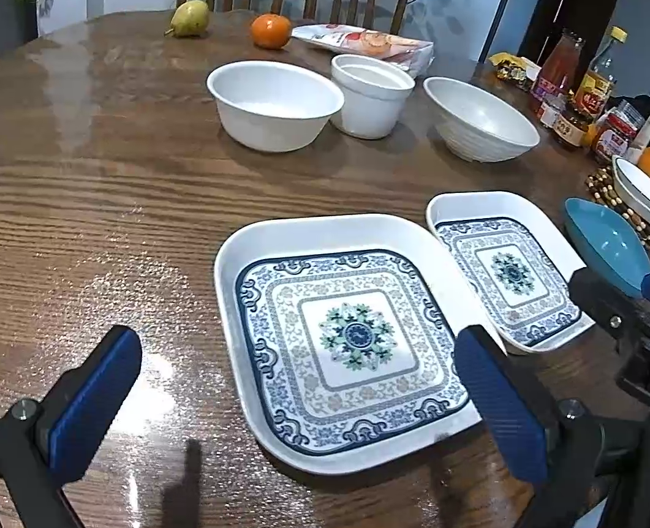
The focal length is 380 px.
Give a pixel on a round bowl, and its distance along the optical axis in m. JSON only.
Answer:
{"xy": [274, 103], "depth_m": 0.329}

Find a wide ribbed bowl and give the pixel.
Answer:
(478, 124)

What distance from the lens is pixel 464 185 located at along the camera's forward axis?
0.339m

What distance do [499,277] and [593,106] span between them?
0.545 meters

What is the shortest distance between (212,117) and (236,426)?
274mm

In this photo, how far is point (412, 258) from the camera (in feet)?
0.817

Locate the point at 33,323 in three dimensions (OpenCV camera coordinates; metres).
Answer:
(-0.152, 0.037, 0.153)

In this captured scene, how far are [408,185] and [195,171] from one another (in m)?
0.179

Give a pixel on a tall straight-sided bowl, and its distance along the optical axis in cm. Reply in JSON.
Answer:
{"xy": [372, 94], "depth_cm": 30.4}

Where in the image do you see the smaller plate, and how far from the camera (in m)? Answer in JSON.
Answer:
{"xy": [514, 272], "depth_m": 0.269}

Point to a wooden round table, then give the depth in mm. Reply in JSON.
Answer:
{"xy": [56, 201], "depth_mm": 208}

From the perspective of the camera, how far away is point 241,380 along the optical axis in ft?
0.496

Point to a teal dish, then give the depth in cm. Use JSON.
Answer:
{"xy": [604, 243], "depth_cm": 34.3}

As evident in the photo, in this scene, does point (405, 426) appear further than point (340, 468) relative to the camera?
Yes

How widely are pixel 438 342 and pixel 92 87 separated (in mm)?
408

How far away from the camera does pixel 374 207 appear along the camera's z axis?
0.282 m

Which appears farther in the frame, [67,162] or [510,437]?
[67,162]

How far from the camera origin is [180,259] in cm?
20.8

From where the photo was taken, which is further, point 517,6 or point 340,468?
point 517,6

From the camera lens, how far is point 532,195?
1.204 ft

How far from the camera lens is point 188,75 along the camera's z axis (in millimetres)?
369

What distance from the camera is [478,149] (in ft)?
1.087

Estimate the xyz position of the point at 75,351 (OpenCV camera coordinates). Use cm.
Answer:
(-12.2, 4.8, 15.3)
